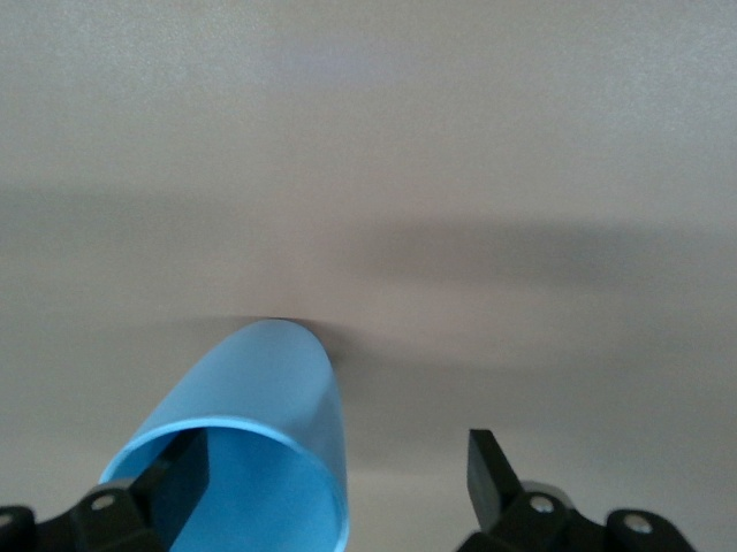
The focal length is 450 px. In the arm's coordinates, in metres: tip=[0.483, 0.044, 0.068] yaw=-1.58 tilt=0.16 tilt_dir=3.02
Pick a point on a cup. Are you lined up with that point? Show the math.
Cup: pixel (248, 392)
Going straight down, the gripper lands at: (342, 439)
Error right in the image ≈ -0.028 m
Error up in the image ≈ 0.028 m
Image right, in the arm's axes = (cos(yaw), sin(yaw)) = (cos(-1.58), sin(-1.58)) = (-0.009, -1.000)
Image up, in the arm's axes = (-sin(yaw), cos(yaw)) = (1.000, -0.009)
Move = error right * image right + error up * image up = -0.028 * (-0.009, -1.000) + 0.028 * (1.000, -0.009) = (0.028, 0.028) m
New position = tip + move = (0.483, 0.044) + (0.028, 0.028) = (0.511, 0.072) m
Distance to move = sqrt(0.028^2 + 0.028^2) = 0.040 m
Lined up (within 0.02 m)? 0.040 >= 0.02, so no
